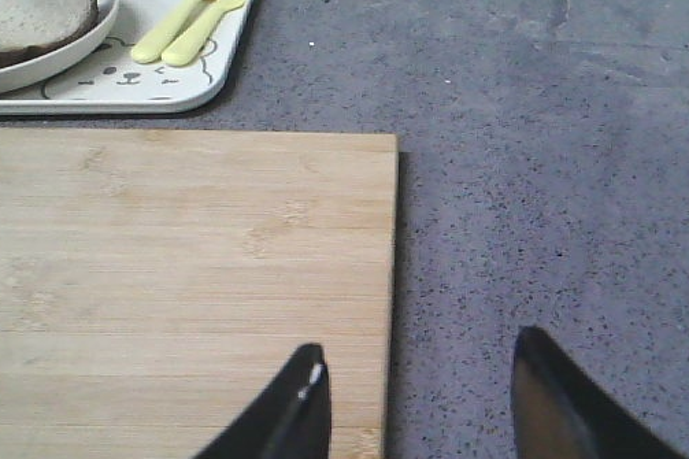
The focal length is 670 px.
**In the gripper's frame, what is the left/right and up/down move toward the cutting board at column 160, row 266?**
12.6 centimeters left / 7.3 centimeters down

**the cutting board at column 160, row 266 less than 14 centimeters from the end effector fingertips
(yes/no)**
no

